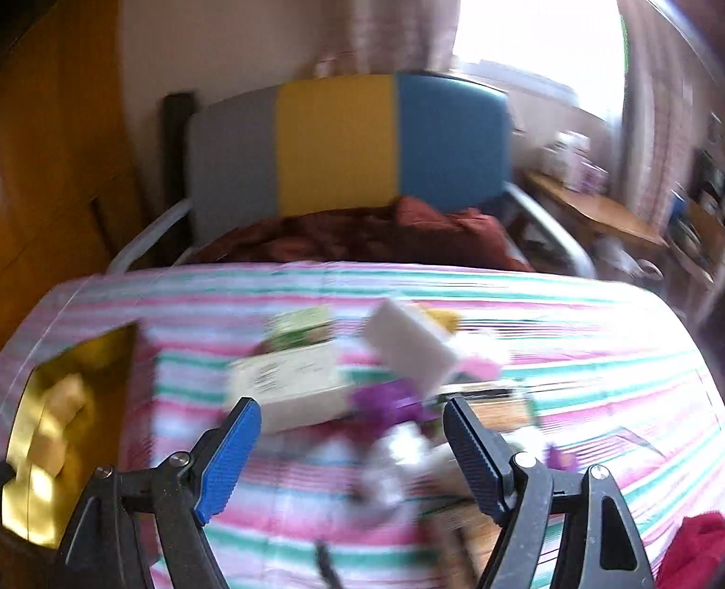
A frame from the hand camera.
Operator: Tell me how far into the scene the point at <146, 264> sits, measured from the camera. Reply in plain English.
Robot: Close to 82.4 centimeters.
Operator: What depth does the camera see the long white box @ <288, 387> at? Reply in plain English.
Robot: I'd estimate 21.4 centimeters.
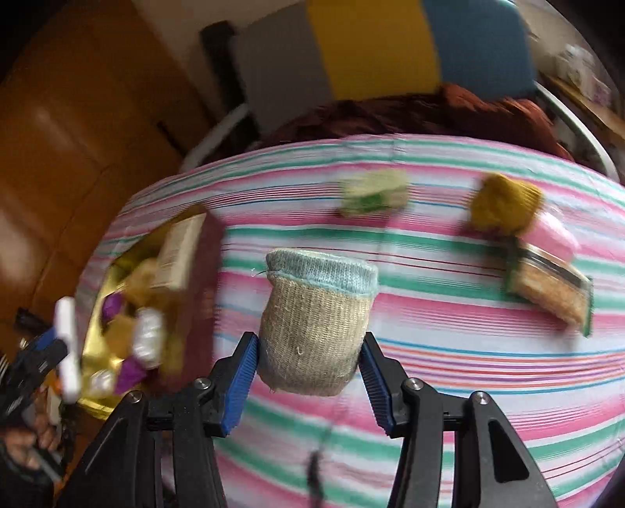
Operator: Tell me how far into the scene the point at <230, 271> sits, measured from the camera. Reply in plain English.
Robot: Close to 27.5 centimeters.
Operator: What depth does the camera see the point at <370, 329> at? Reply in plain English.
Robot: I'd estimate 18.5 centimeters.
